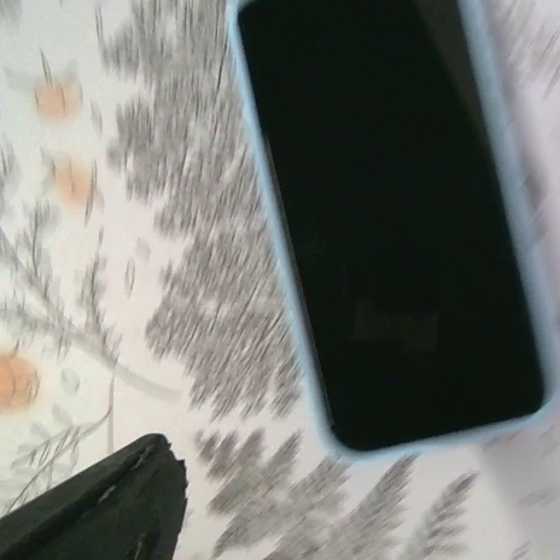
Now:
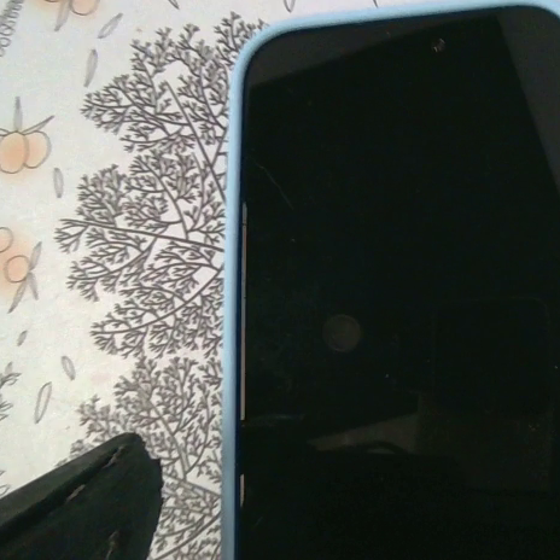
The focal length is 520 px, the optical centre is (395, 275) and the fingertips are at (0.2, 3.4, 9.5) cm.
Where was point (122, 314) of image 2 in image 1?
[174, 211]
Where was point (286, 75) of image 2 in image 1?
[268, 27]
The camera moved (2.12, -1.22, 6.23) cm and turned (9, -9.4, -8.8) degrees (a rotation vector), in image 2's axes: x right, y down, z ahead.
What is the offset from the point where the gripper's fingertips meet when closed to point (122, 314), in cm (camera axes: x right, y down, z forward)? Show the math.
Match in image 1: (174, 211)
Lens distortion: small
With the camera's turn undone = (174, 211) rotated by (-9, 9.4, 8.8) degrees = (276, 269)
Shift in x = 276 - 122 = 154 px
Pixels from centre = 276 - 395 = -119 px
Depth = (focal length × move right - pixels from centre × move ahead) / shift = (520 × 2.12 - (-119) × 6.23) / 154 = (1102.4 - (-741.37)) / 154 = 1843.77 / 154 = 12.0 cm
Right of the camera = (x - centre x) × depth / focal length = (122 - 395) × 12.0 / 520 = -6.3 cm
Down from the camera = (y - centre y) × depth / focal length = (314 - 275) × 12.0 / 520 = 0.9 cm
From the fingertips = (right, down, depth) - fingertips = (-6.3, 0.9, 12.0) - (0.2, 3.4, 9.5) = (-6.5, -2.5, 2.5) cm
Between the fingers? no
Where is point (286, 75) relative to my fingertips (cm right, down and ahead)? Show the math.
Match in image 1: (268, 27)
Lens distortion: small
With the camera's turn undone = (268, 27) rotated by (-9, 9.4, 8.8) degrees = (390, 116)
Shift in x = 390 - 286 = 104 px
Pixels from centre = 390 - 395 = -5 px
Depth = (focal length × move right - pixels from centre × move ahead) / shift = (520 × 2.12 - (-5) × 6.23) / 104 = (1102.4 - (-31.15)) / 104 = 1133.55 / 104 = 10.9 cm
Right of the camera = (x - centre x) × depth / focal length = (286 - 395) × 10.9 / 520 = -2.3 cm
Down from the camera = (y - centre y) × depth / focal length = (75 - 275) × 10.9 / 520 = -4.2 cm
From the fingertips = (right, down, depth) - fingertips = (-2.3, -4.2, 10.9) - (0.2, 3.4, 9.5) = (-2.5, -7.6, 1.4) cm
Between the fingers? no
